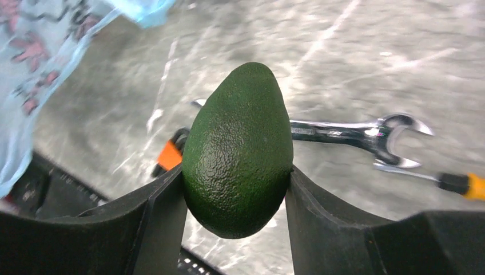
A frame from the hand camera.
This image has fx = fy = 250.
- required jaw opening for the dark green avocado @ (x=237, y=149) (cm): 6
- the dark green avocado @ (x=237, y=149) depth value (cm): 11
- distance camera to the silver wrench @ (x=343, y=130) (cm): 21
